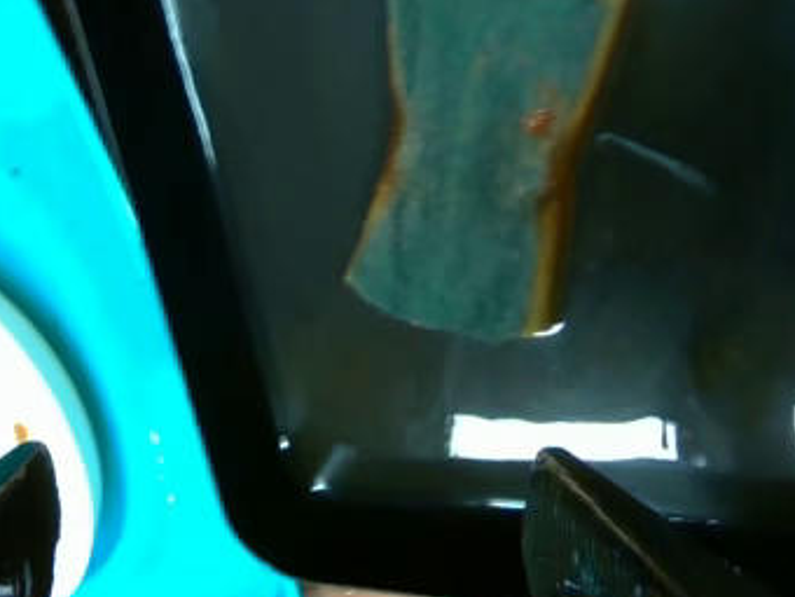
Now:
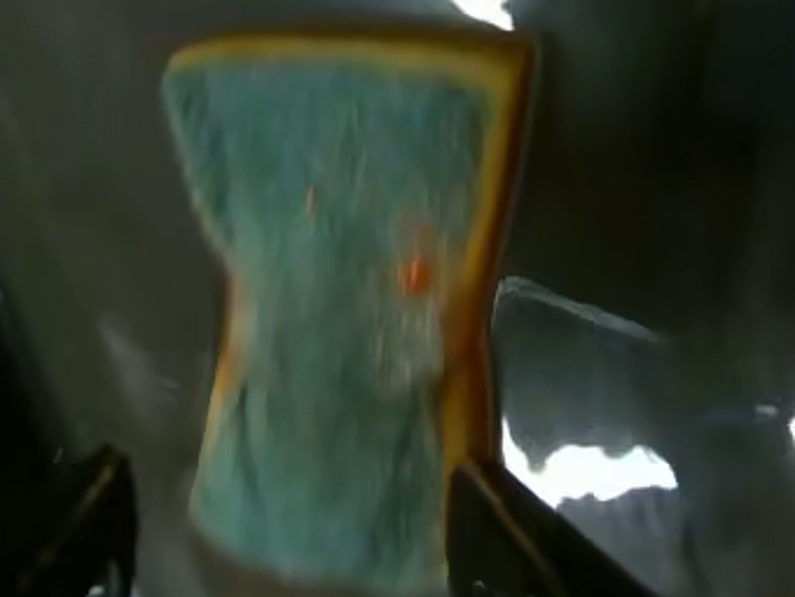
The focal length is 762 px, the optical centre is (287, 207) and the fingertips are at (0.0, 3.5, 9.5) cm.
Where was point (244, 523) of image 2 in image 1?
[391, 289]
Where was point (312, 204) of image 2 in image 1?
[480, 66]
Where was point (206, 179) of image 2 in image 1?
[405, 44]
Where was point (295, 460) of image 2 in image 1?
[437, 245]
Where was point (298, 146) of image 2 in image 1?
[476, 26]
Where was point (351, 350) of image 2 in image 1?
[489, 169]
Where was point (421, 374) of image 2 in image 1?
[531, 193]
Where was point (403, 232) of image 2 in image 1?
[537, 93]
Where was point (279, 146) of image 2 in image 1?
[462, 25]
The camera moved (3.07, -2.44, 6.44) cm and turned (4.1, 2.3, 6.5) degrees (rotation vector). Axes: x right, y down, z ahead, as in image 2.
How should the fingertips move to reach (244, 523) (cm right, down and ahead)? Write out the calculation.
In image 1: (391, 289)
Lens distortion: small
Without the rotation = (391, 289) rotated by (-4.1, -2.3, -6.5) degrees = (373, 333)
Parallax in y = 333 − 523 = -190 px
Pixels from centre = 333 − 207 = 126 px
Depth = (focal length × move down − pixels from centre × move ahead) ÷ parallax = (762 × (-2.44) − 126 × 6.44) ÷ (-190) = (-1859.28 − 811.44) ÷ (-190) = -2670.72 ÷ (-190) = 14.1 cm
Right of the camera = (x − centre x) × depth ÷ focal length = (244 − 287) × 14.1 ÷ 762 = -0.8 cm
Down from the camera = (y − centre y) × depth ÷ focal length = (523 − 207) × 14.1 ÷ 762 = 5.8 cm
From the fingertips = (right, down, depth) − fingertips = (-0.8, 5.8, 14.1) − (0.0, 3.5, 9.5) = (-0.8, 2.3, 4.6) cm
If I closed now, would that point be between the fingertips? no
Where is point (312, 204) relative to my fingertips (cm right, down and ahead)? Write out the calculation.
In image 1: (480, 66)
Lens distortion: small
Without the rotation = (480, 66) rotated by (-4.1, -2.3, -6.5) degrees = (432, 104)
Parallax in x = 432 − 312 = 120 px
Pixels from centre = 432 − 287 = 145 px
Depth = (focal length × move right − pixels from centre × move ahead) ÷ parallax = (762 × 3.07 − 145 × 6.44) ÷ 120 = (2339.34 − 933.8) ÷ 120 = 1405.54 ÷ 120 = 11.7 cm
Right of the camera = (x − centre x) × depth ÷ focal length = (312 − 287) × 11.7 ÷ 762 = 0.4 cm
Down from the camera = (y − centre y) × depth ÷ focal length = (204 − 207) × 11.7 ÷ 762 = 0.0 cm
From the fingertips = (right, down, depth) − fingertips = (0.4, 0.0, 11.7) − (0.0, 3.5, 9.5) = (0.4, -3.5, 2.2) cm
If I closed now, would that point be between the fingertips? no
